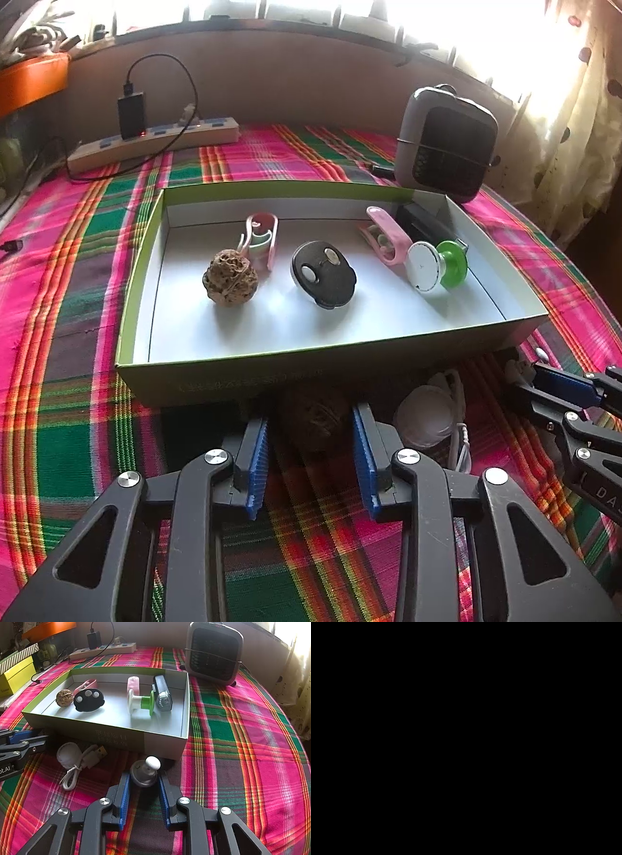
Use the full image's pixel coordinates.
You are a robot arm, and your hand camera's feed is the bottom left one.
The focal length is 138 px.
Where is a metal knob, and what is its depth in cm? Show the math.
Location: (143, 776)
Opposite edges: (130, 767), (157, 774)
Span in the image = √((157 − 130)² + (774 − 767)²) = 28 px
True span ≈ 2.4 cm
Depth = focal length × true span / span in the image = 138 × 2.4 / 28 = 11.8 cm
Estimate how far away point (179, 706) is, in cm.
19.2
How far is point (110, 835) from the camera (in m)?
0.094
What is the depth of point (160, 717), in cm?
17.8
